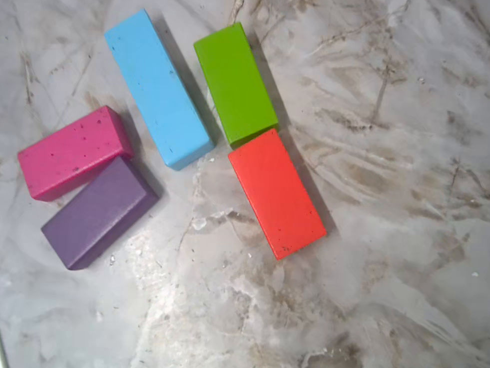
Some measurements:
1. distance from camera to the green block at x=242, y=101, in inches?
7.3 in.
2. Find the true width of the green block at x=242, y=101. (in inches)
1.1 in.
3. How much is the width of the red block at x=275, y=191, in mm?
29 mm.
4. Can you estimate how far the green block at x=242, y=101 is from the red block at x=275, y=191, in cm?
5.0 cm.
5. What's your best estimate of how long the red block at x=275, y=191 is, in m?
0.060 m.
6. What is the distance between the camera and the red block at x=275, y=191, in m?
0.178 m.
